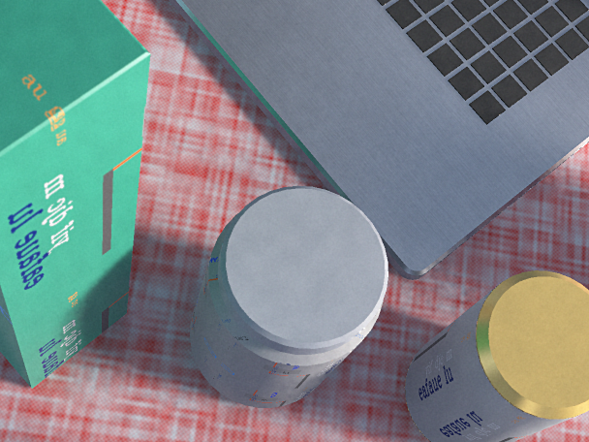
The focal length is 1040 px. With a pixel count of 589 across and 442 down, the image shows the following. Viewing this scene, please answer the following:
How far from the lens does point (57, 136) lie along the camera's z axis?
286 mm

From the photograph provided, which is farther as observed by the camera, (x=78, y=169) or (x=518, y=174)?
(x=518, y=174)

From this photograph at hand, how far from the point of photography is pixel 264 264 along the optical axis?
42.8 cm

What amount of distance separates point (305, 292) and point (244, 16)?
22.8 cm

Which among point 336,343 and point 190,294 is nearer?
point 336,343

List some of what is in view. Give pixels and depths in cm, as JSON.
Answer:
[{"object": "jar", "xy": [287, 296], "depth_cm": 42.5}]

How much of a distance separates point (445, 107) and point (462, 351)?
0.190m

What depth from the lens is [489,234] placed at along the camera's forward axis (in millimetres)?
591

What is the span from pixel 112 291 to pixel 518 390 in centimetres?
18.7

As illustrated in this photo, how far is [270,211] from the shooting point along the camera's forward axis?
43.7 cm

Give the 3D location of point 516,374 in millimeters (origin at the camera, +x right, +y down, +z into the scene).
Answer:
(94, 65, 434)

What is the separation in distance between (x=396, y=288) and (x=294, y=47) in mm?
151

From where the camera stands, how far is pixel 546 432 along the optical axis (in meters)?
0.556

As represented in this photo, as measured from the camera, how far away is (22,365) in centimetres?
47.7

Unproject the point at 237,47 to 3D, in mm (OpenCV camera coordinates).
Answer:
(-32, -99, 591)

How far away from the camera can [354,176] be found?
0.576m

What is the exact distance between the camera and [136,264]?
0.549 meters
